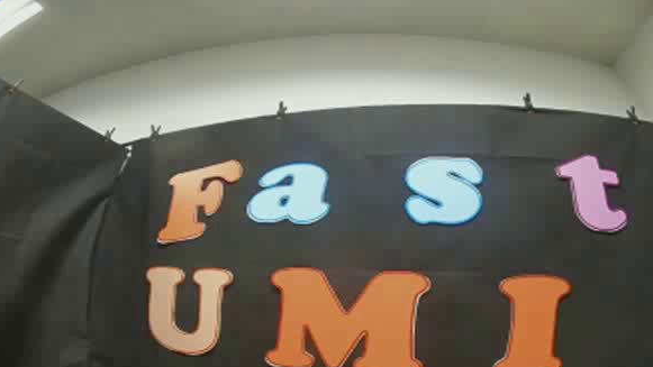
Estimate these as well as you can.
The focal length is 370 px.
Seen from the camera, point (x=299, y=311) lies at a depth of 70.5 cm.
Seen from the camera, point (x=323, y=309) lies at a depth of 69.4 cm.
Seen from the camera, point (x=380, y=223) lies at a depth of 75.4 cm.
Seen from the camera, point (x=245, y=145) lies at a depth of 97.6 cm.
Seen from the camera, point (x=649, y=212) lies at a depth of 60.8 cm.
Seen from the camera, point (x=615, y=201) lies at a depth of 64.2 cm.
